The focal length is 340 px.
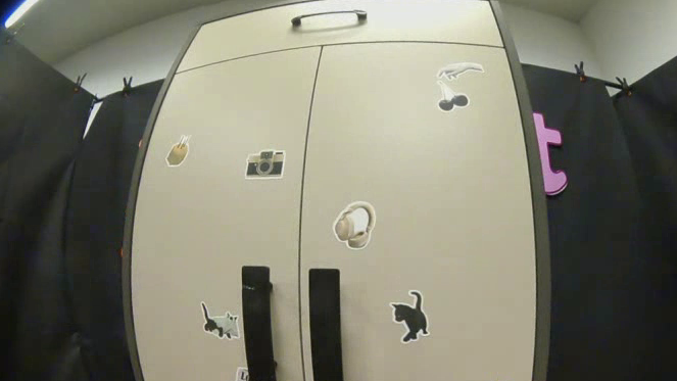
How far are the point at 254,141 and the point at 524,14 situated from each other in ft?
7.86

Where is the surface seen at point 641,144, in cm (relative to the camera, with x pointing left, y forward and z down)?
(-99.6, 74.5, -24.0)

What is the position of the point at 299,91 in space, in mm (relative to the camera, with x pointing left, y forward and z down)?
(55, 416, -149)

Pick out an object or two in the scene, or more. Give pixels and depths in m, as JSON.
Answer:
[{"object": "drawer handle", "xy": [329, 18], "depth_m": 0.470}, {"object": "pale shoe cabinet", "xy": [359, 172], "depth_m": 0.362}]

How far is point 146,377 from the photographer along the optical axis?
33.5 centimetres

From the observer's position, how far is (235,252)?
1.179 feet

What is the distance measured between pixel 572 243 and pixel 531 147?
25.18 inches

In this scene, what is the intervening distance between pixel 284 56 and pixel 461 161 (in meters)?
0.31

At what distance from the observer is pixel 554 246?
75.2 centimetres

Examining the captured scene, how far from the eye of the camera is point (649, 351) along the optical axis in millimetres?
511

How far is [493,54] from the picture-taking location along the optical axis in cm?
39.1

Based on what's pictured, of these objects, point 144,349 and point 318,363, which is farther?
point 144,349

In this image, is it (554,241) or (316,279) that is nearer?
(316,279)

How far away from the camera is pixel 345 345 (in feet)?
1.00

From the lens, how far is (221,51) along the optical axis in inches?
18.99

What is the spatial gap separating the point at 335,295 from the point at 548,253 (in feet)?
0.76

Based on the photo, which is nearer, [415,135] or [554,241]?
[415,135]

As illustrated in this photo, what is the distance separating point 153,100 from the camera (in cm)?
106.6
